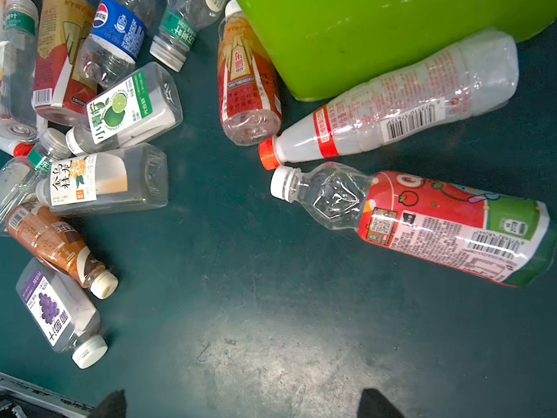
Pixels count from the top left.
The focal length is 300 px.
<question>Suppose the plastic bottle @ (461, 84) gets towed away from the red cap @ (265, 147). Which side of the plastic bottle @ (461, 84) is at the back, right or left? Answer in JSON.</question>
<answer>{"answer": "left"}</answer>
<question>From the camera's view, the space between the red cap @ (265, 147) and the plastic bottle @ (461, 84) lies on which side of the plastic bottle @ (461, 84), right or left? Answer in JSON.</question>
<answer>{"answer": "left"}</answer>
